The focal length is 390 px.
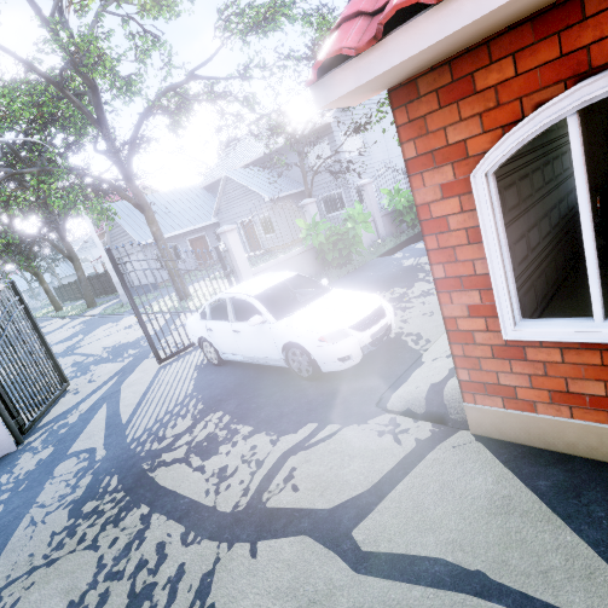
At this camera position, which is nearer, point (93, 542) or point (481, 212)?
point (481, 212)

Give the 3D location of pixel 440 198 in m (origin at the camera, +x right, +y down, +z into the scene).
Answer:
(1.07, -0.82, 2.96)

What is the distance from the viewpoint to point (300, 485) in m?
3.80

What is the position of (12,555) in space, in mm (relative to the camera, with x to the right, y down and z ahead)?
(-3136, 2715, 4292)

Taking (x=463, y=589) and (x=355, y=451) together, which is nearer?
(x=463, y=589)

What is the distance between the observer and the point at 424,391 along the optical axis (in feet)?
14.0

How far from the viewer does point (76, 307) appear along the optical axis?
112 feet

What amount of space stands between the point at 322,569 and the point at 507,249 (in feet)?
8.99

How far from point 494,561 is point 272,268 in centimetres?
974

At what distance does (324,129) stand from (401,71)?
2175cm

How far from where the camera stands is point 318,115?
22.8 metres

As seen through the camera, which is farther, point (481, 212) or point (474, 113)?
point (481, 212)

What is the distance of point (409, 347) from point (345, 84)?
13.6 feet

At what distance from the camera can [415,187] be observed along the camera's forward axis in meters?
3.07

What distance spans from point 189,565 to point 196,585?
255 millimetres

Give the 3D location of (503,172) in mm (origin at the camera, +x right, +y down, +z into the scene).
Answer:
(2136, -1407, 4052)

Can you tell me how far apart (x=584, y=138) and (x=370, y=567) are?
7.78 metres

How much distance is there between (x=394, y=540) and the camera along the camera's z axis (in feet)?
9.42

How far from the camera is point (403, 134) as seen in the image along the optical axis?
297 cm

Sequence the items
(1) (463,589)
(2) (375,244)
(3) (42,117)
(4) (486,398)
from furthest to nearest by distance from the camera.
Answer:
(3) (42,117) > (2) (375,244) > (4) (486,398) > (1) (463,589)

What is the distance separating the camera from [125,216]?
27633 mm

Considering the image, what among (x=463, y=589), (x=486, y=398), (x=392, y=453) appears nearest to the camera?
(x=463, y=589)

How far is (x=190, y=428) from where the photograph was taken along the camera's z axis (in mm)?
5740
